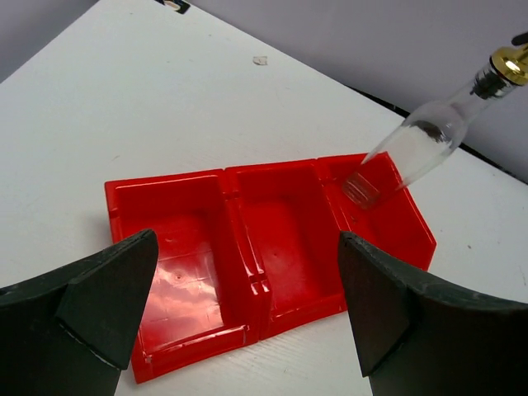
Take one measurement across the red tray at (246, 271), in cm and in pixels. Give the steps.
Physical size: about 17.9 cm
Edges: (262, 165), (287, 329)
Size in the image = sqrt((287 - 262)^2 + (329 - 165)^2) = 166 px
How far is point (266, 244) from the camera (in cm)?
40.7
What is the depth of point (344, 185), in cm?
42.5
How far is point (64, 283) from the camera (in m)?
0.083
